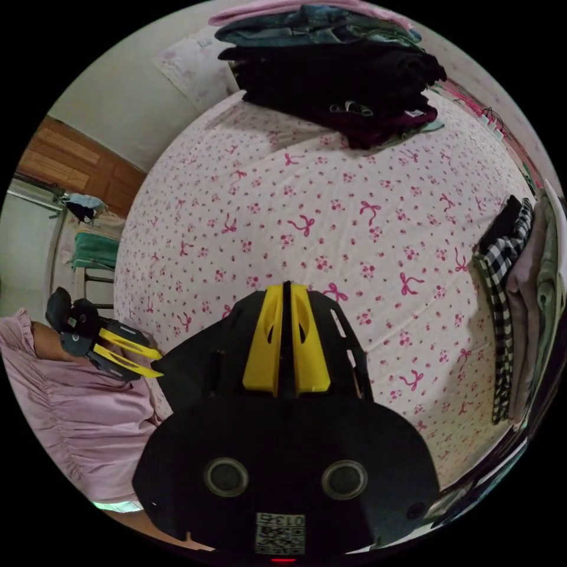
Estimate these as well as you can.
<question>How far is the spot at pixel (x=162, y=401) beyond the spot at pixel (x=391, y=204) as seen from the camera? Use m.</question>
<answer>0.067m.</answer>
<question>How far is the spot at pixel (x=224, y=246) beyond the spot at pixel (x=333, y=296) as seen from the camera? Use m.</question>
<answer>0.036m.</answer>
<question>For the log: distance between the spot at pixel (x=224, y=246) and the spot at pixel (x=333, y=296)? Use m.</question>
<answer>0.175m.</answer>
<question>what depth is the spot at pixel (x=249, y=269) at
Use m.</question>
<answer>0.226m.</answer>
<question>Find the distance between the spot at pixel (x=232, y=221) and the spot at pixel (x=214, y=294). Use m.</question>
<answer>0.117m.</answer>
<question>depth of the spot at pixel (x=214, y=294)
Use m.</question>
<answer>0.236m.</answer>
